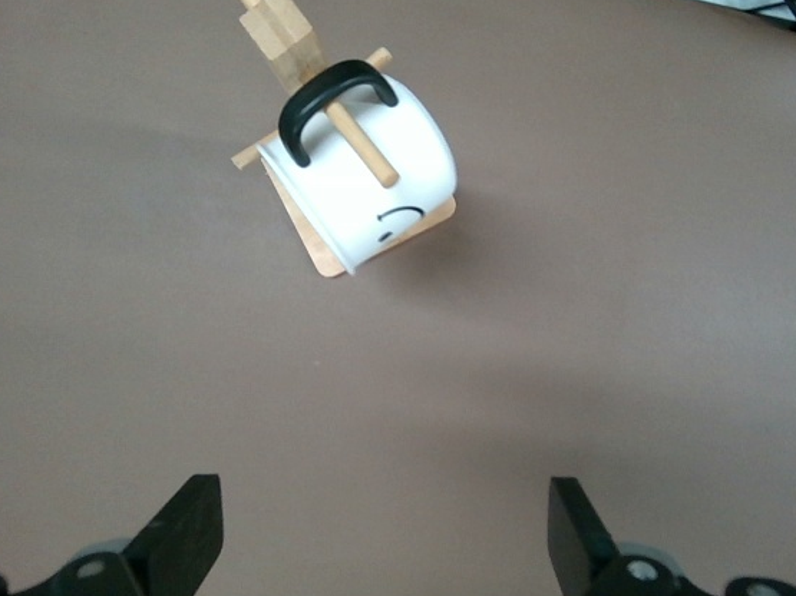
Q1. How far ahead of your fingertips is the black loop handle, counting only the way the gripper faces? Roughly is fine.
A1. 12 centimeters

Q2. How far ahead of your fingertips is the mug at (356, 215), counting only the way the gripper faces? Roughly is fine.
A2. 15 centimeters

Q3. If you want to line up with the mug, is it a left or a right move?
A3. left

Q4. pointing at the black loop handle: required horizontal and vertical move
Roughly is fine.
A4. 3 centimeters left / 16 centimeters up

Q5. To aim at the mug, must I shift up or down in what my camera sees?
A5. up

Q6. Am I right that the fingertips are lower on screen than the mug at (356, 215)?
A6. yes

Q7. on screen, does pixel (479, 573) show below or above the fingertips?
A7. below

